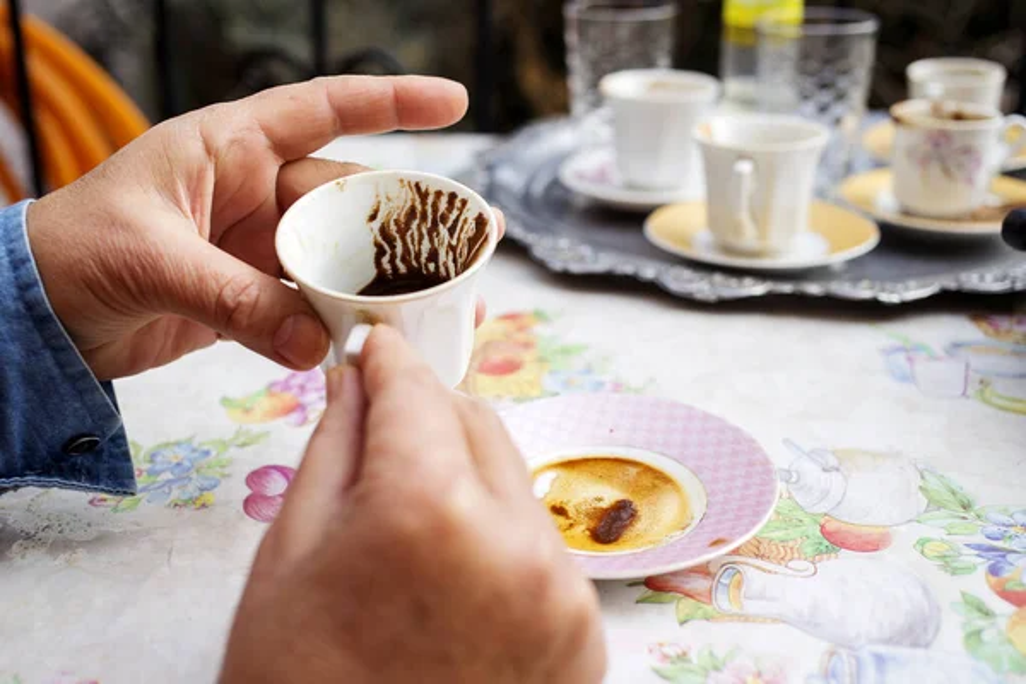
[request] What is the distance between the camera and the floral patterned saucer at (674, 443)?
[reply] About 55.0 cm
[request] distance from camera to the saucer on tray at (804, 253)?
[reply] About 72.0 cm
[request] Along the viewing direction, how far away is the white porcelain cup at (392, 255)?
[reply] About 54.7 cm
[request] What distance separates the floral patterned saucer at (674, 443) from the white porcelain cup at (392, 255)?
[reply] About 11.6 cm
[request] Work out which of the point at (782, 375) and the point at (123, 556) is closer to the camera.
[reply] The point at (123, 556)
